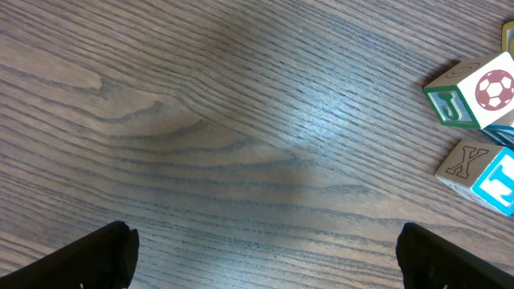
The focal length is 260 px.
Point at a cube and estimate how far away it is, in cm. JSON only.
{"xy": [470, 95], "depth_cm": 13.7}
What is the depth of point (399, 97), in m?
0.166
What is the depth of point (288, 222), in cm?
17.7
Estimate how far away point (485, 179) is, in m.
0.143
